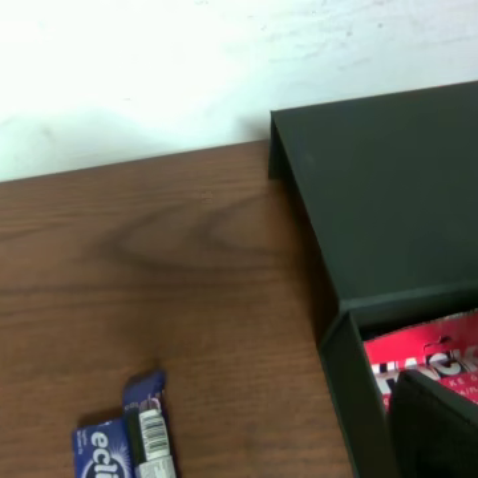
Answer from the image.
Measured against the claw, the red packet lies right.
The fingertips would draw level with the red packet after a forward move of 14 centimeters.
